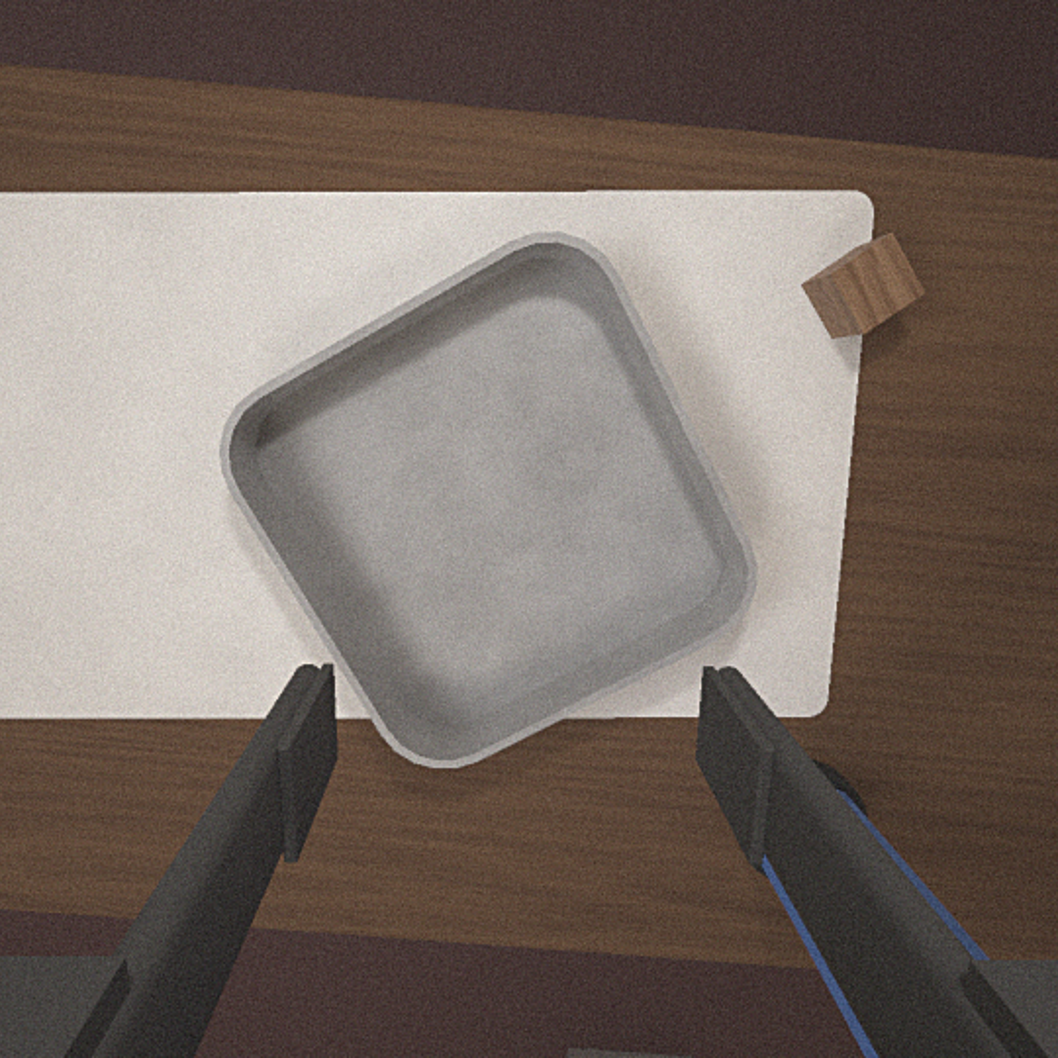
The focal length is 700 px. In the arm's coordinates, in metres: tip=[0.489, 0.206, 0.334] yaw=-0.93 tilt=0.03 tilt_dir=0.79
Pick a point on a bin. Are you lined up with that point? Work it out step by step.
Bin: pixel (492, 502)
Going straight down, the gripper lands at: (501, 492)
Gap right in the image ≈ -0.005 m
Gap up in the image ≈ -0.007 m
Image right, in the arm's axes = (cos(yaw), sin(yaw)) = (cos(-0.93), sin(-0.93)) = (0.598, -0.802)
Image up, in the arm's axes = (-sin(yaw), cos(yaw)) = (0.802, 0.598)
Move = gap right · image right + gap up · image up = -0.005 · (0.598, -0.802) + (-0.007) · (0.802, 0.598) = (-0.009, 0.000) m
Target = tip + move = (0.489, 0.206) + (-0.009, 0.000) = (0.480, 0.206) m
Distance to move = √((-0.009)² + 0.000²) = 0.009 m
Lined up (within 0.02 m)? 0.009 < 0.02, so yes
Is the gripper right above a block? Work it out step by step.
Block: pixel (863, 287)
Going straight down, the gripper lands at: (501, 492)
Gap right in the image ≈ 0.205 m
Gap up in the image ≈ 0.125 m
Image right, in the arm's axes = (cos(yaw), sin(yaw)) = (cos(-0.93), sin(-0.93)) = (0.598, -0.802)
Image up, in the arm's axes = (-sin(yaw), cos(yaw)) = (0.802, 0.598)
Move = gap right · image right + gap up · image up = 0.205 · (0.598, -0.802) + 0.125 · (0.802, 0.598) = (0.223, -0.090) m
Target = tip + move = (0.489, 0.206) + (0.223, -0.090) = (0.712, 0.116) m
Distance to move = √(0.223² + (-0.090)²) = 0.240 m
Lined up (within 0.02 m)? 0.240 ≥ 0.02, so no
